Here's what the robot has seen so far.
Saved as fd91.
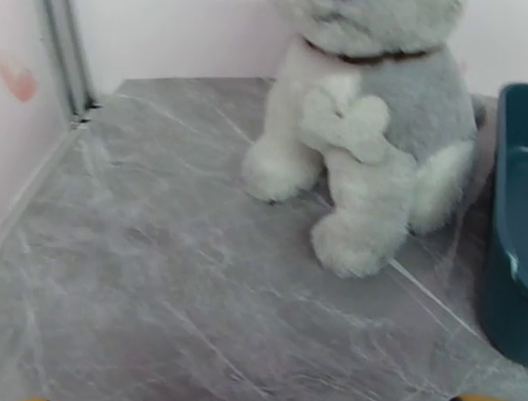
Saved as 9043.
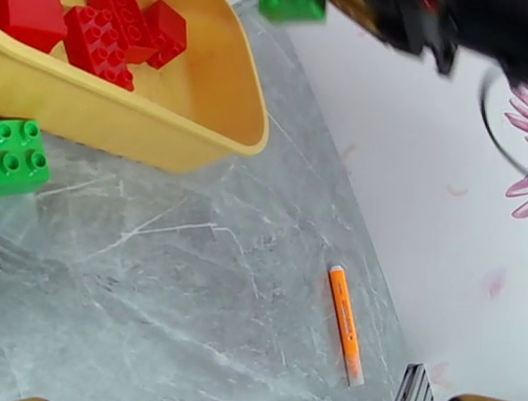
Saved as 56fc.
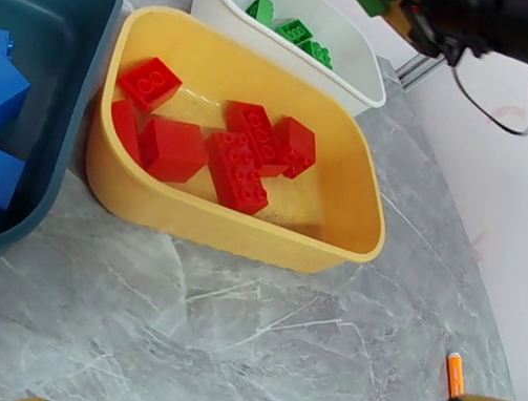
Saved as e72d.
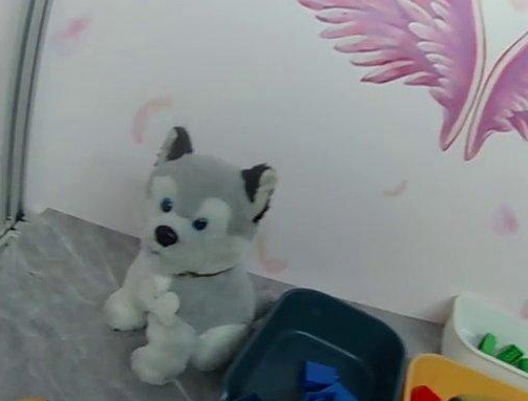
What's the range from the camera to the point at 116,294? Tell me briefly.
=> Around 455 millimeters.
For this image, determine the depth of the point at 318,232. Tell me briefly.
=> Roughly 620 millimeters.
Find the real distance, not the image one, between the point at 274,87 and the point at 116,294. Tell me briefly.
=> roughly 313 millimeters
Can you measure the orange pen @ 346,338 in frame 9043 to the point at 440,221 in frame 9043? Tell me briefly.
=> It's about 319 millimeters.
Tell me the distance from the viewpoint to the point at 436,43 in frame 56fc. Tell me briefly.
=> Maybe 302 millimeters.
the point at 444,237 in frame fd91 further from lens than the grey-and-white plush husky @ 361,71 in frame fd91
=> Yep.
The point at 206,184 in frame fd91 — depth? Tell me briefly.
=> 324 millimeters from the camera.
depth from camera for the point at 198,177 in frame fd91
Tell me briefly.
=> About 329 millimeters.
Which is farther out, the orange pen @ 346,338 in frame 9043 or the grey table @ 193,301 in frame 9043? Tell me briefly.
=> That's the orange pen.
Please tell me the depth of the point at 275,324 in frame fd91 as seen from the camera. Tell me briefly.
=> 231 millimeters from the camera.
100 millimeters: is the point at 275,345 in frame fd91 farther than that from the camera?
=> Yep.
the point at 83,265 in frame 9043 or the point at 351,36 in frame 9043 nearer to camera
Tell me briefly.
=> The closer one is the point at 83,265 in frame 9043.
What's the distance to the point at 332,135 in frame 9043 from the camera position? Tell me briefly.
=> Approximately 723 millimeters.
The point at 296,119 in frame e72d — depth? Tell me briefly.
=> Looks like 561 millimeters.
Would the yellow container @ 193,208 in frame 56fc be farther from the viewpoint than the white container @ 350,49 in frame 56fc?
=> Nope.
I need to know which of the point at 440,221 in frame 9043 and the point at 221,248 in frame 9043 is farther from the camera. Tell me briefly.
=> Farther: the point at 440,221 in frame 9043
